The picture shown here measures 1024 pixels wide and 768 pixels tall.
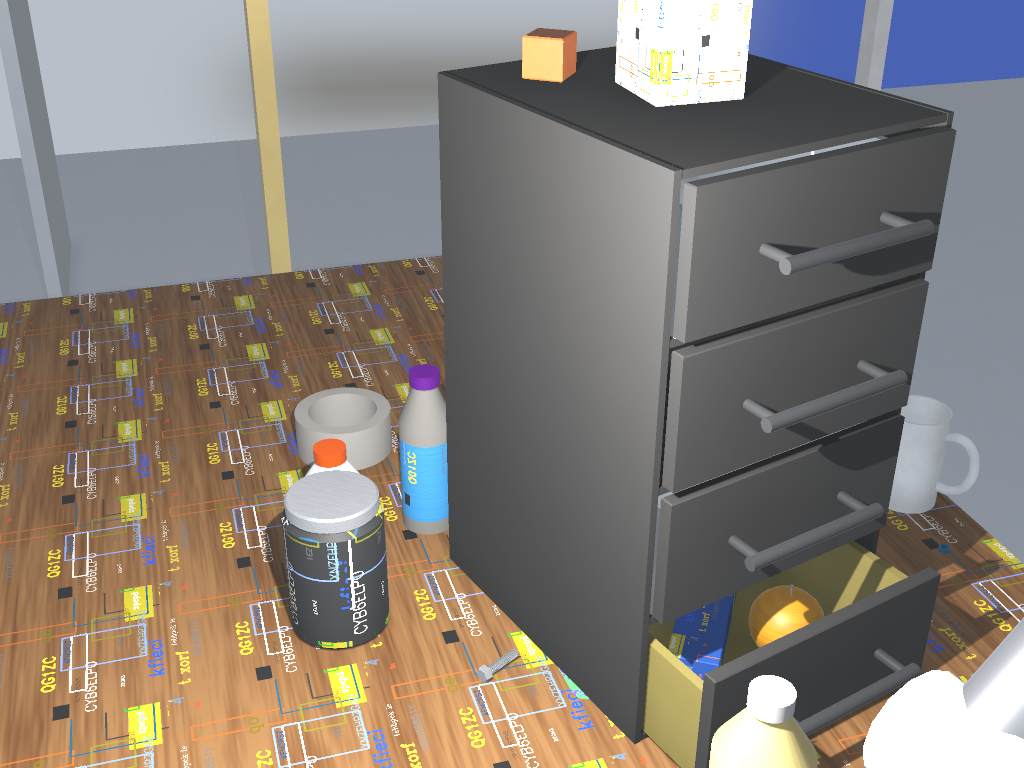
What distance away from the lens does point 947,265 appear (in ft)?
13.652

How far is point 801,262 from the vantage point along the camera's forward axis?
76.4cm

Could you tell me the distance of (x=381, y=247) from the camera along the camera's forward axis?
14.067 ft

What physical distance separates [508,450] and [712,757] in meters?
0.323

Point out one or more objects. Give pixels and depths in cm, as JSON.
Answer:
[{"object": "bottle", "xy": [424, 453], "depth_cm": 116.7}]

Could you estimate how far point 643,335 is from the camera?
80.8 centimetres

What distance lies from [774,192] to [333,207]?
157.90 inches

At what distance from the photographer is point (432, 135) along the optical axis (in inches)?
216.98

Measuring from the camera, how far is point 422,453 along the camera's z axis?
1.167 meters

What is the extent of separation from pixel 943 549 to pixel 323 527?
610mm

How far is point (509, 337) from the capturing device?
964 millimetres

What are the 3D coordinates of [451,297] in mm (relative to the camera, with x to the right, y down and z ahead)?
(-52, -74, 1033)

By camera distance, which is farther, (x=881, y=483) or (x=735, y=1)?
(x=881, y=483)

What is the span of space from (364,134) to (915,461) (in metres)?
4.600

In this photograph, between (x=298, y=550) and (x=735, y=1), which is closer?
(x=735, y=1)

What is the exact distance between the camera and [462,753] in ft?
3.115

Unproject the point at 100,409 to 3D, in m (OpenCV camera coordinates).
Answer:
(-0.489, 0.030, 1.435)

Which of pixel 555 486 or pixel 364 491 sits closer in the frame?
pixel 555 486
